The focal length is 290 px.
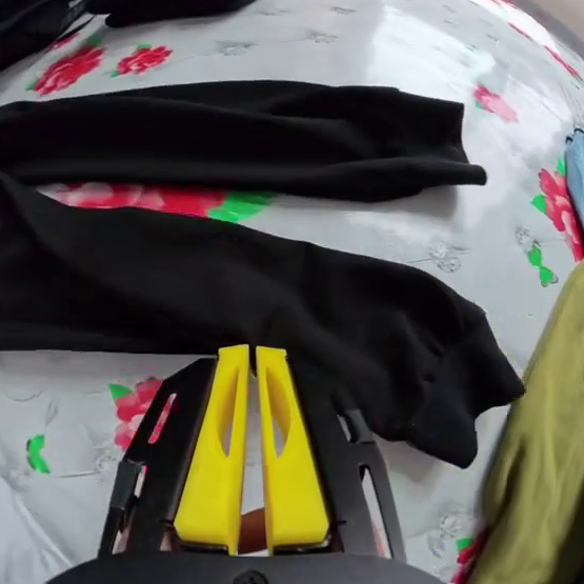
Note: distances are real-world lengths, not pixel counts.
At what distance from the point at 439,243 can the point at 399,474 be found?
0.673 ft

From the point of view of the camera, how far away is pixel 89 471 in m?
0.18

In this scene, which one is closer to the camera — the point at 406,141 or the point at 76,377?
the point at 76,377

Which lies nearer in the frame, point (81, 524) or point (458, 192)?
point (81, 524)

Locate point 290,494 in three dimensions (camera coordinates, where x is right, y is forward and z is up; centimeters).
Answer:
(0.1, 5.9, -4.7)

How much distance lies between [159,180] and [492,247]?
1.091 ft

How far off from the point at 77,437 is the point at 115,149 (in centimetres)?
29.0

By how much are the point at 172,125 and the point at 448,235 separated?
28.0 centimetres

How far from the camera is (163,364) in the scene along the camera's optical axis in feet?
0.72

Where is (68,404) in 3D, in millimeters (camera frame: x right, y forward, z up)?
(-200, 201, -93)

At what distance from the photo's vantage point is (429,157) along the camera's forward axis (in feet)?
0.86

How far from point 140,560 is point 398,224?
28.7cm

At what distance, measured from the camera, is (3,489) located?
0.16 metres

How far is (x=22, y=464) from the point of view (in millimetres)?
175

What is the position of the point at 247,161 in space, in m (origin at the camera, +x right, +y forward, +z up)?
(-0.038, 0.269, 0.124)

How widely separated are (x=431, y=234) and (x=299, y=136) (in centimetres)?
14.9

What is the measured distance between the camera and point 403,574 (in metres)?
0.04

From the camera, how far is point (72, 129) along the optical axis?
24.4 cm

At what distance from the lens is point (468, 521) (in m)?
0.20

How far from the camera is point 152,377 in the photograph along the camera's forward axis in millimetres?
215
